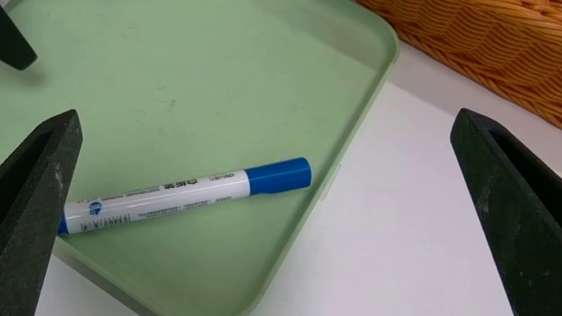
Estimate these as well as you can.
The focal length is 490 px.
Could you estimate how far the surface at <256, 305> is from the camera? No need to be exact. 0.25 metres.
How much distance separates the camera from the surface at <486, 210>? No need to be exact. 0.11 metres.
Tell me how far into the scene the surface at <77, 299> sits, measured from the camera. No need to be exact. 0.23 metres.
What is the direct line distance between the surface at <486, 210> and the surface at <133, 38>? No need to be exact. 0.28 metres.
